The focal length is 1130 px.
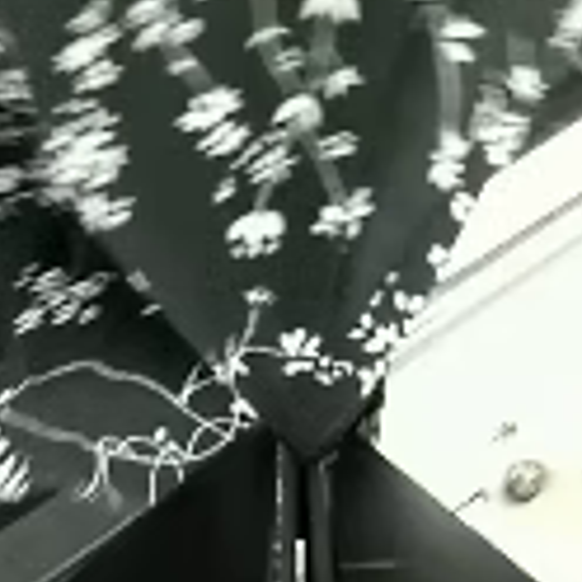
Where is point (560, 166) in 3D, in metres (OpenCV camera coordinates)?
(0.100, -0.046, 0.419)

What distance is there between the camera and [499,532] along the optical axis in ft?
1.477

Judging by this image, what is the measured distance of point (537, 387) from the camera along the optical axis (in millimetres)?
436

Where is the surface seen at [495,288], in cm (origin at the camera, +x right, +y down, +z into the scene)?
(7.7, -0.1, 42.4)

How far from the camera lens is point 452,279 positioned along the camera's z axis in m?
0.417

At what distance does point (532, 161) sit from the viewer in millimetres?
414

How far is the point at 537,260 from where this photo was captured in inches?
16.82

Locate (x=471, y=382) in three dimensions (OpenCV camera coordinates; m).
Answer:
(0.068, 0.034, 0.427)

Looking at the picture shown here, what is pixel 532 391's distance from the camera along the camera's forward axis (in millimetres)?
436

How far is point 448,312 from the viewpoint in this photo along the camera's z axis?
1.378 ft

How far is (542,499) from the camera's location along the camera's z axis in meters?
0.446

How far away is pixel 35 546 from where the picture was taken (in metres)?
0.371
